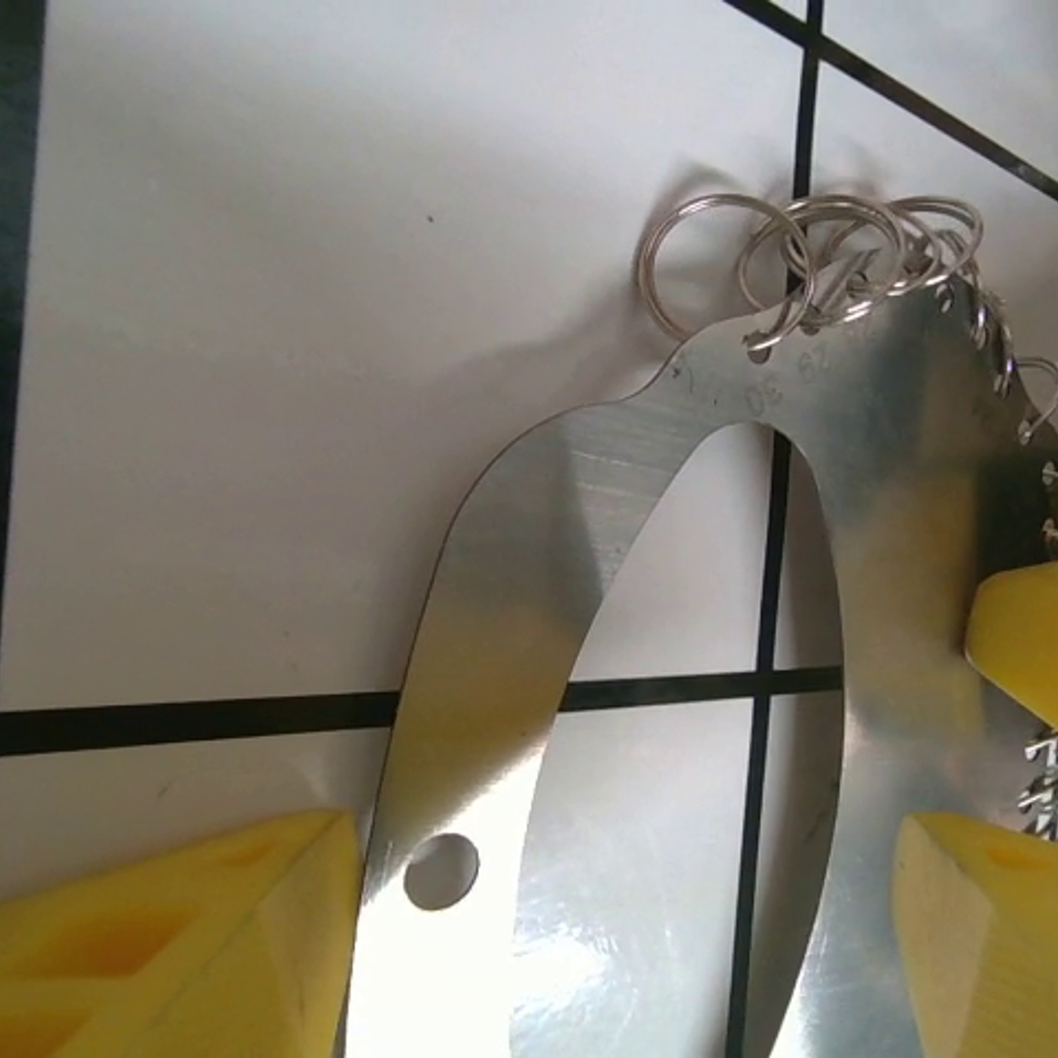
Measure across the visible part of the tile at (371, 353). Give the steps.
Real span ≈ 7.4 cm
Endpoints: (27, 353), (666, 353)
Span in the image = 666 - 27 = 639 px
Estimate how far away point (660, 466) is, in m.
0.118
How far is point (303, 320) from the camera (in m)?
0.090
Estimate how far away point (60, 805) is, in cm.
7.9
